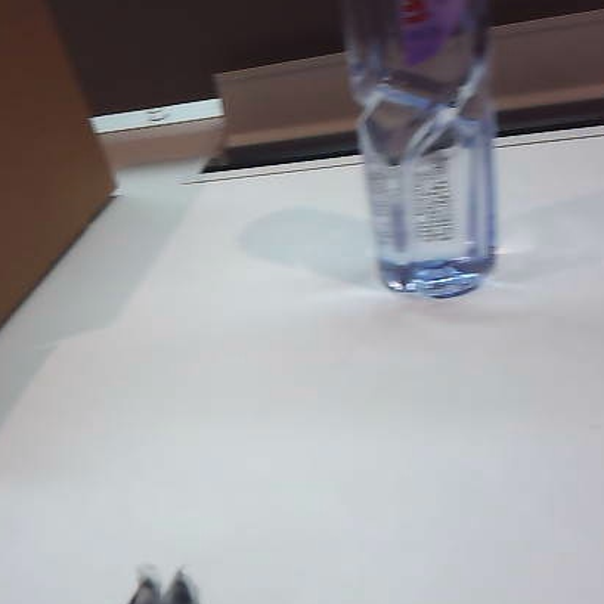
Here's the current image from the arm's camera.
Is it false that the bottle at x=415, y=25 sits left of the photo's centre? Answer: yes
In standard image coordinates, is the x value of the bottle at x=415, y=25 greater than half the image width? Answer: yes
